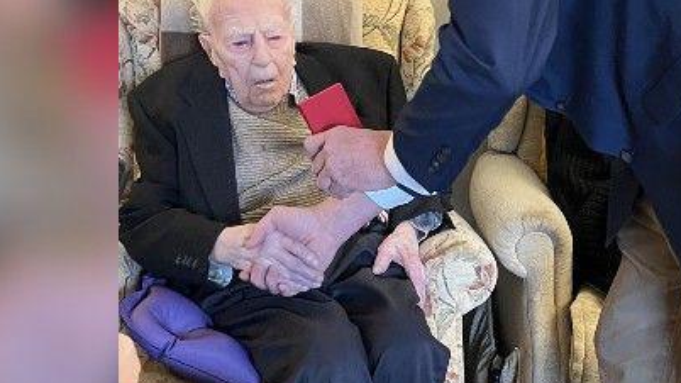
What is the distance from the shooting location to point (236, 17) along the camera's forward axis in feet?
7.10

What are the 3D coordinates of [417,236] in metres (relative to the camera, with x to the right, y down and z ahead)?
(0.14, 0.08, 2.17)

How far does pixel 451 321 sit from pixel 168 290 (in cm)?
48

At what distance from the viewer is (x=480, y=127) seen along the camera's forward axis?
1.29 m

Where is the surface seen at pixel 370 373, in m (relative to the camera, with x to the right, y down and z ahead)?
(0.05, 0.28, 1.92)

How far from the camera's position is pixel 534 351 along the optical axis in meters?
2.18

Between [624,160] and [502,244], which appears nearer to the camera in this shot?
[624,160]

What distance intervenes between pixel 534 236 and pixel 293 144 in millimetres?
473

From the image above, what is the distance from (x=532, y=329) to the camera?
2.18 metres

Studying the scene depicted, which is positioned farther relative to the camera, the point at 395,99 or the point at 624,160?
the point at 395,99

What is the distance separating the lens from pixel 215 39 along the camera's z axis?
2222 millimetres

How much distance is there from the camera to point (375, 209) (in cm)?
206

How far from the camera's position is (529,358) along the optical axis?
7.20 ft

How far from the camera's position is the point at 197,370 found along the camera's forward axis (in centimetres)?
195

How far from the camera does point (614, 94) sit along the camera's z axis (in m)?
1.42

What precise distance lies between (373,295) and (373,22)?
0.69 meters

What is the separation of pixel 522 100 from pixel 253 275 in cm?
78

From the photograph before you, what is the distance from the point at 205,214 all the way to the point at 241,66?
269 millimetres

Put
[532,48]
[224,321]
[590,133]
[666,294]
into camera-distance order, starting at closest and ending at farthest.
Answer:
[532,48] < [590,133] < [666,294] < [224,321]

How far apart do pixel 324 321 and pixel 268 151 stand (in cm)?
42

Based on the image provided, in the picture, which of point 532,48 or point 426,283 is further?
point 426,283

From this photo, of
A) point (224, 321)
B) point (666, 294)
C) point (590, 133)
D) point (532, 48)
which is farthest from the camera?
point (224, 321)

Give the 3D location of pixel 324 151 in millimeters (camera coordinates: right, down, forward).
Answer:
(-19, -51, 1548)
